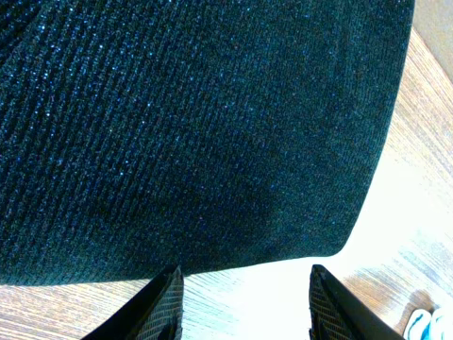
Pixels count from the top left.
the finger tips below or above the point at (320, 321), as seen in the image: above
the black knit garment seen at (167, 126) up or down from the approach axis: up
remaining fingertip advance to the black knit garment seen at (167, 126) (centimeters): 3.1
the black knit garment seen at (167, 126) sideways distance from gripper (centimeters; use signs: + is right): -2.7
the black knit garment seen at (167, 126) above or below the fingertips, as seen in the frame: above
